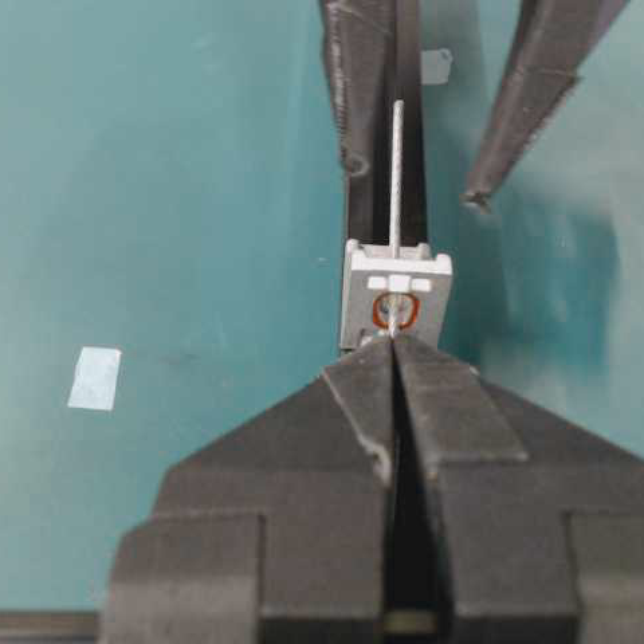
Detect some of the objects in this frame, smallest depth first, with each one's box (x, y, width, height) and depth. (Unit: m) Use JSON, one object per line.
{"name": "silver metal block", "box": [339, 239, 113, 111], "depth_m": 0.165}
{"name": "white tape piece", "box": [68, 346, 54, 66], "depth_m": 0.217}
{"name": "white tape piece", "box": [421, 48, 32, 38], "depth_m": 0.298}

